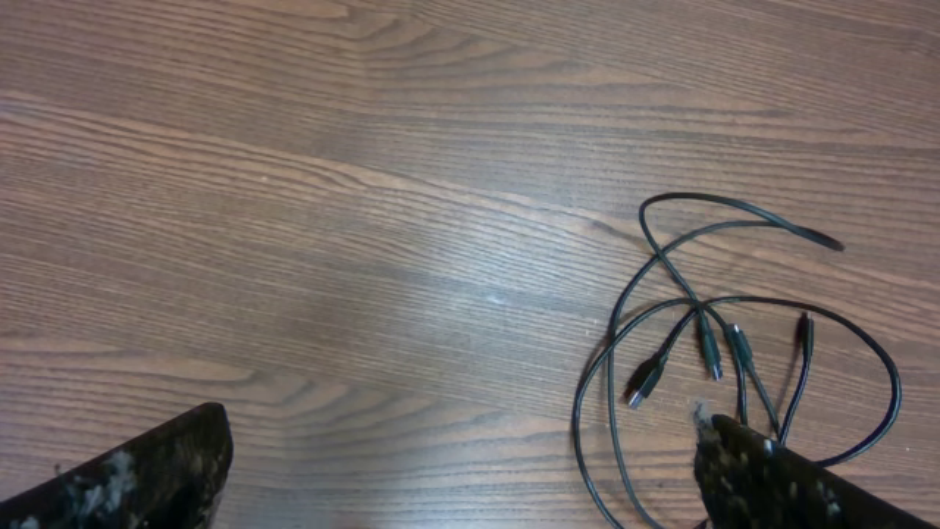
What forward distance along the approach axis separates the fingertips from the small plug at (648,373)?
Answer: 22.3 centimeters.
Looking at the image, does the small plug at (648,373) sit to the right of the end effector? Reply YES or NO.
Answer: YES.
